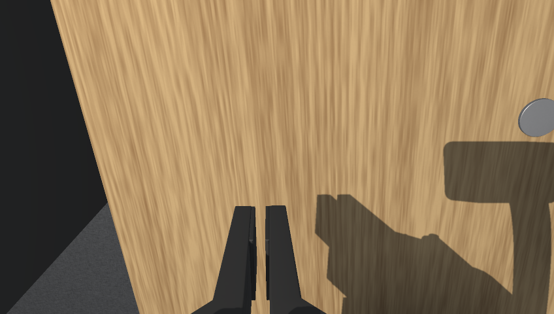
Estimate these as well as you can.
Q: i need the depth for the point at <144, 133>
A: Roughly 0.188 metres
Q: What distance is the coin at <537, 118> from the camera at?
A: Roughly 0.175 metres
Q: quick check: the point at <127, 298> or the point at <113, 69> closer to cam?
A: The point at <113, 69>
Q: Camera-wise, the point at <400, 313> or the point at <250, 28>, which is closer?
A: The point at <250, 28>
